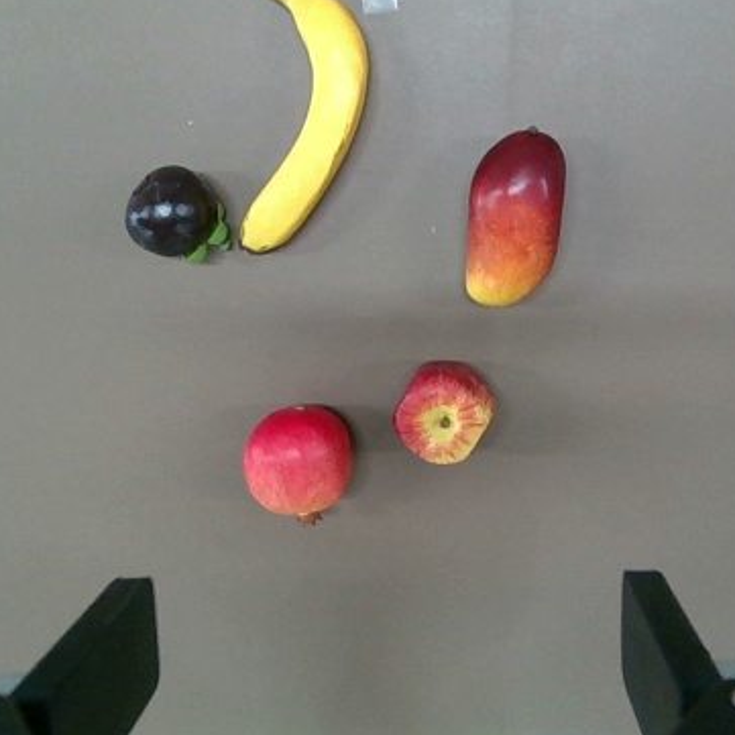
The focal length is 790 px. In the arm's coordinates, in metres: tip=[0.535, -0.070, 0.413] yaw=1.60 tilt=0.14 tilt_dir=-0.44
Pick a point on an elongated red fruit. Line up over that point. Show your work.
Elongated red fruit: pixel (516, 188)
Spot straight below the gripper: (463, 265)
Gap right in the image ≈ 0.036 m
Gap up in the image ≈ 0.054 m
Image right, in the arm's axes = (cos(yaw), sin(yaw)) = (cos(1.60), sin(1.60)) = (-0.029, 1.000)
Image up, in the arm's axes = (-sin(yaw), cos(yaw)) = (-1.000, -0.029)
Move = gap right · image right + gap up · image up = 0.036 · (-0.029, 1.000) + 0.054 · (-1.000, -0.029) = (-0.055, 0.034) m
New position = tip + move = (0.535, -0.070) + (-0.055, 0.034) = (0.480, -0.036) m
Distance to move = √((-0.055)² + 0.034²) = 0.065 m
Lined up to begin with (within 0.02 m)? 0.065 ≥ 0.02, so no
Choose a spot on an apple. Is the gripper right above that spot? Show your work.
Apple: pixel (444, 408)
Spot straight below the gripper: (463, 265)
Gap right in the image ≈ -0.014 m
Gap up in the image ≈ -0.094 m
Image right, in the arm's axes = (cos(yaw), sin(yaw)) = (cos(1.60), sin(1.60)) = (-0.029, 1.000)
Image up, in the arm's axes = (-sin(yaw), cos(yaw)) = (-1.000, -0.029)
Move = gap right · image right + gap up · image up = -0.014 · (-0.029, 1.000) + (-0.094) · (-1.000, -0.029) = (0.094, -0.011) m
New position = tip + move = (0.535, -0.070) + (0.094, -0.011) = (0.629, -0.081) m
Distance to move = √(0.094² + (-0.011)²) = 0.095 m
Lined up (within 0.02 m)? 0.095 ≥ 0.02, so no
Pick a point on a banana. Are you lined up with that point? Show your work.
Banana: pixel (286, 202)
Spot straight below the gripper: (463, 265)
Gap right in the image ≈ -0.121 m
Gap up in the image ≈ 0.047 m
Image right, in the arm's axes = (cos(yaw), sin(yaw)) = (cos(1.60), sin(1.60)) = (-0.029, 1.000)
Image up, in the arm's axes = (-sin(yaw), cos(yaw)) = (-1.000, -0.029)
Move = gap right · image right + gap up · image up = -0.121 · (-0.029, 1.000) + 0.047 · (-1.000, -0.029) = (-0.043, -0.122) m
New position = tip + move = (0.535, -0.070) + (-0.043, -0.122) = (0.492, -0.192) m
Distance to move = √((-0.043)² + (-0.122)²) = 0.129 m
Lined up (within 0.02 m)? 0.129 ≥ 0.02, so no
